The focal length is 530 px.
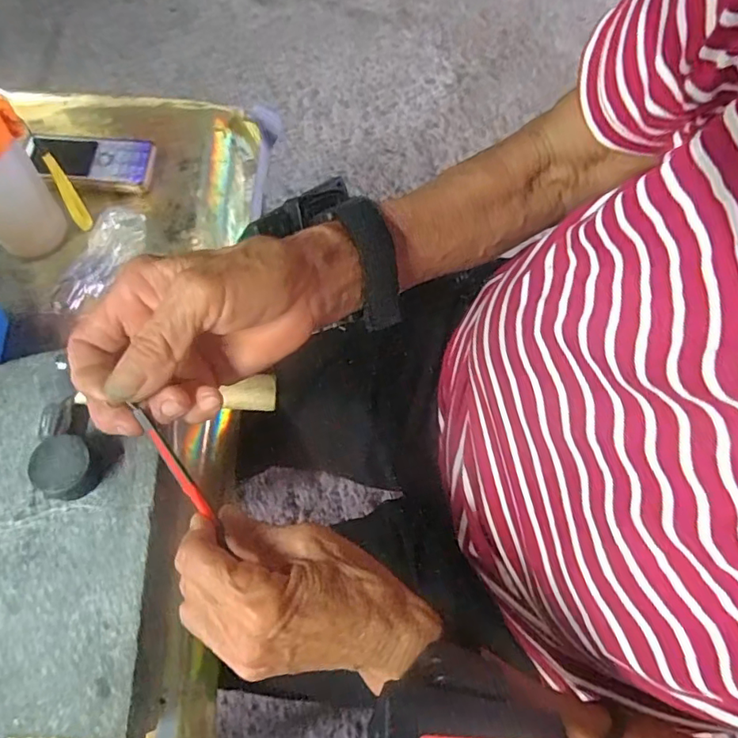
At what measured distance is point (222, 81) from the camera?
4.562 feet

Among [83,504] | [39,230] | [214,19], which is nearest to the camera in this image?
[83,504]

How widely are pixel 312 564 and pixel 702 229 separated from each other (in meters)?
0.196

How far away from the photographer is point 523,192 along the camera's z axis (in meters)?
0.329

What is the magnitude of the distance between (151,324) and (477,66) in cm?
148.6

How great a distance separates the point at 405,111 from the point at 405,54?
0.223 m

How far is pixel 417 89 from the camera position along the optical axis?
4.635ft

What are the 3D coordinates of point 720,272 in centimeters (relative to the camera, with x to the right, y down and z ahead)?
(12.0, -3.2, 20.2)

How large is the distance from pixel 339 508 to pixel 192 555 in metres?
0.714

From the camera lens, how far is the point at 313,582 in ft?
0.704

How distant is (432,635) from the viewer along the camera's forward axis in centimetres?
23.0

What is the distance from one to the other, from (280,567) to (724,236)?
21.0 cm

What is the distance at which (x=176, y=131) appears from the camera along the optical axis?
21.09 inches

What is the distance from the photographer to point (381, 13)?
5.136ft

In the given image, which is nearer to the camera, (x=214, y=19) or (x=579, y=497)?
(x=579, y=497)

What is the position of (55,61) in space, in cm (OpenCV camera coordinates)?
(-83.0, -80.7, 138.6)

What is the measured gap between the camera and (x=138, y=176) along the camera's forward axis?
0.490 meters

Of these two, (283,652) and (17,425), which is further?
(17,425)

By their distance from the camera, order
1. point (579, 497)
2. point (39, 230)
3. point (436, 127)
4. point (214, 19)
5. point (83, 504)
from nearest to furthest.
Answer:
point (579, 497) < point (83, 504) < point (39, 230) < point (436, 127) < point (214, 19)

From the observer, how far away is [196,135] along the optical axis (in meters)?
0.538

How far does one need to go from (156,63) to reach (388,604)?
158.6 cm

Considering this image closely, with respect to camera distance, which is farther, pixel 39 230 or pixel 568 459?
pixel 39 230

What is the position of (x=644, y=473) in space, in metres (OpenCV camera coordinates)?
(0.110, 0.043, 0.224)
